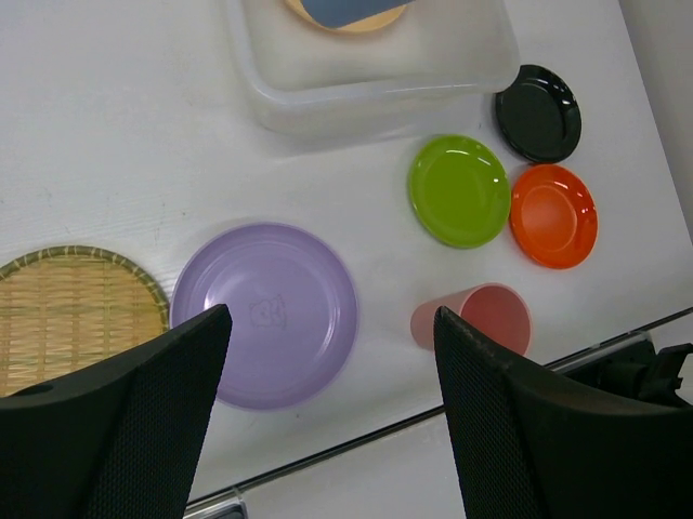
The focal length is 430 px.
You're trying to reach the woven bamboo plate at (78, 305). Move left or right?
left

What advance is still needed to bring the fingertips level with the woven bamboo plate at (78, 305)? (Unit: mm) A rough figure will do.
144 millimeters

